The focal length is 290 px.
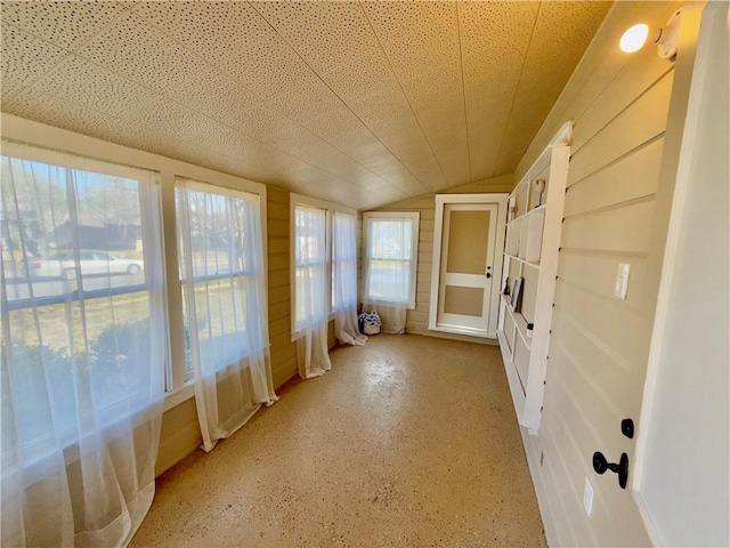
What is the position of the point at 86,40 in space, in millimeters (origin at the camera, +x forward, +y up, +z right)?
(864, 685, -819)

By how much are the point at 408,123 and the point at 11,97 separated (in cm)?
175

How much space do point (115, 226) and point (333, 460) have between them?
1.97m

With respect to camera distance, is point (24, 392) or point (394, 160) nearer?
point (24, 392)

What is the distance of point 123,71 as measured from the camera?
3.33ft

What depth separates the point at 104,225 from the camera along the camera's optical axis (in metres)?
1.49

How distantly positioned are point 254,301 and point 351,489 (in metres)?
1.58

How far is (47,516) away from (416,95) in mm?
2620

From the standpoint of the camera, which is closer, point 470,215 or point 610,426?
point 610,426

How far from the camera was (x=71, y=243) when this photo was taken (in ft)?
4.44

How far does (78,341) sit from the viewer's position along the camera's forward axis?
4.56 ft

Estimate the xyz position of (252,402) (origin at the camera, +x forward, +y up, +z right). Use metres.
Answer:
(2.63, -1.15, -1.01)

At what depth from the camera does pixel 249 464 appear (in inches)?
79.5

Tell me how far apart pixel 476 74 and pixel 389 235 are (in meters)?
3.24

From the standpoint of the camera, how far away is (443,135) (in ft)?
7.04

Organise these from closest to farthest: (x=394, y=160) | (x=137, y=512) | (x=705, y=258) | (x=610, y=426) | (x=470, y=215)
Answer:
(x=705, y=258) → (x=610, y=426) → (x=137, y=512) → (x=394, y=160) → (x=470, y=215)

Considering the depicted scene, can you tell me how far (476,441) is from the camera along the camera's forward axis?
7.50 ft

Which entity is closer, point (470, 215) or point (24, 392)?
point (24, 392)

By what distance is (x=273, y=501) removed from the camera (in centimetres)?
174

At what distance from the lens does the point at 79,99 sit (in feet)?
3.74

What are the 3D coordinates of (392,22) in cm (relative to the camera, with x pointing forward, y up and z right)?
(100, 85, 9)

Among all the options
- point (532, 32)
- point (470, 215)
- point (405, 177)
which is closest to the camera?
point (532, 32)

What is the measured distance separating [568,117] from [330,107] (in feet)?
4.29
